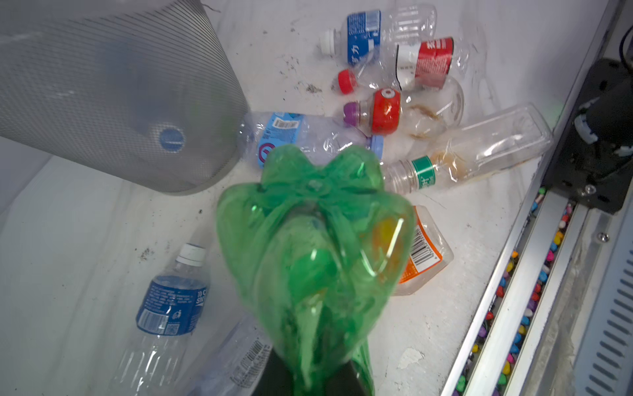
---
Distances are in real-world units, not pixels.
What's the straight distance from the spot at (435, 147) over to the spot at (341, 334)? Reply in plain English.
That's roughly 10.4 in.

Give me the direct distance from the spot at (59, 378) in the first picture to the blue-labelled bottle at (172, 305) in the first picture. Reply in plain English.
approx 9.0 in

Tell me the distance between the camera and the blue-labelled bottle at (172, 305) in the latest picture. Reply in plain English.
The depth is 9.7 in.

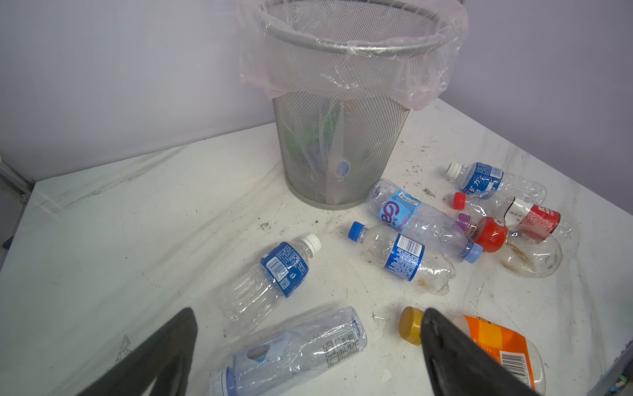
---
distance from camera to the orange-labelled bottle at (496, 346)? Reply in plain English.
The depth is 11.1 in.

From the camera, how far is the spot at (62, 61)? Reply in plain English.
That's 16.1 in.

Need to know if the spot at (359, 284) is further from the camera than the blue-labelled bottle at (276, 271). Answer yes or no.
yes

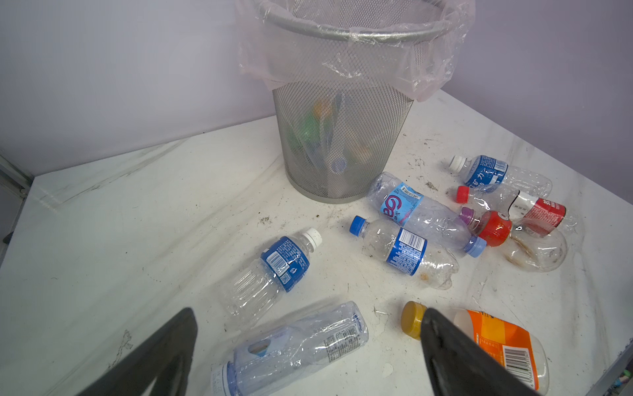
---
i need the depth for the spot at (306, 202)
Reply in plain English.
Its depth is about 17.6 in.

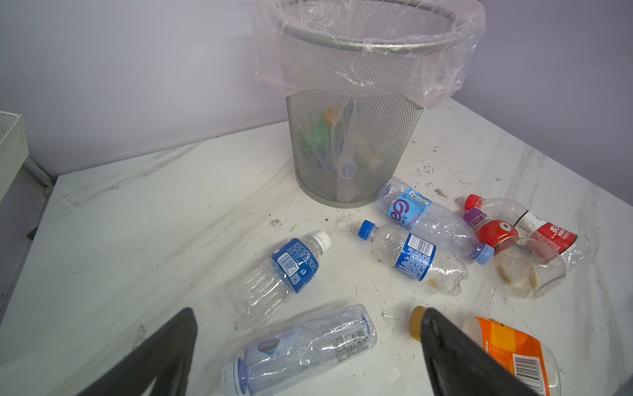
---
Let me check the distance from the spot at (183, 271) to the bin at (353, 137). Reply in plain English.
The distance is about 13.3 in.

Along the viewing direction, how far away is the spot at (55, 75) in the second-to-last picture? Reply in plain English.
It's roughly 16.4 in from the lens.

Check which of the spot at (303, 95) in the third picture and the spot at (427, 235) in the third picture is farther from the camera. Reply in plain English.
My answer is the spot at (427, 235) in the third picture.

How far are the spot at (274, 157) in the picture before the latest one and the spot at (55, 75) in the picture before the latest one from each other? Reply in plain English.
Close to 16.7 in.

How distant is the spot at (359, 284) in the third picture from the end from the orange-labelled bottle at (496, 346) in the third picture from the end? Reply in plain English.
My estimate is 7.1 in.

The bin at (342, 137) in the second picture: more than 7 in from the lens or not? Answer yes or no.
yes

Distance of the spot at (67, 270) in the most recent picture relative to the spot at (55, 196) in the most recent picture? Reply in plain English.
About 7.8 in, straight-line.

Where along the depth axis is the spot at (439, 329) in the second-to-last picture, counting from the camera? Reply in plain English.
Around 3.3 in.

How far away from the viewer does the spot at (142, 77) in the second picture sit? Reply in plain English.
Roughly 18.6 in.

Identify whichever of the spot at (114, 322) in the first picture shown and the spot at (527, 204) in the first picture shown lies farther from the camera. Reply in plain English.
The spot at (114, 322) in the first picture shown is the farther one.

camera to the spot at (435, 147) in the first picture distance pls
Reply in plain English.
10.7 in, roughly.

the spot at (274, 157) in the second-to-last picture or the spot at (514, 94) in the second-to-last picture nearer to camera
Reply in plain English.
It's the spot at (274, 157) in the second-to-last picture.

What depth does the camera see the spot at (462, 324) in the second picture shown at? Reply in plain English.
The camera is 11.7 in from the spot at (462, 324) in the second picture shown.

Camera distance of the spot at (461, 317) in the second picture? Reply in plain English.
11.9 in, roughly.

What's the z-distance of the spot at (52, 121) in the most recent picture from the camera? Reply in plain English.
18.3 in.

